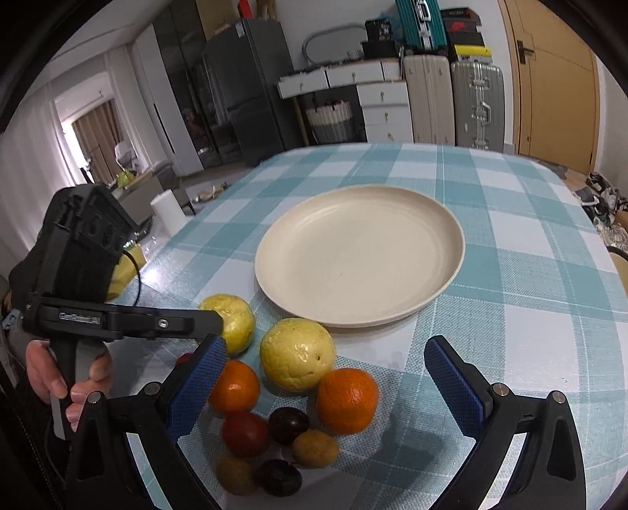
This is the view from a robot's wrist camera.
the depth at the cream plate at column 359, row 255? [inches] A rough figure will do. 10
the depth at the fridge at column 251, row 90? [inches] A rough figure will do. 64
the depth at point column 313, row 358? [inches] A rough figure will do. 5
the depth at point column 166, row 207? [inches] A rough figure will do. 22
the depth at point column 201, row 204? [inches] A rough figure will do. 72
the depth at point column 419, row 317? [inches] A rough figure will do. 7
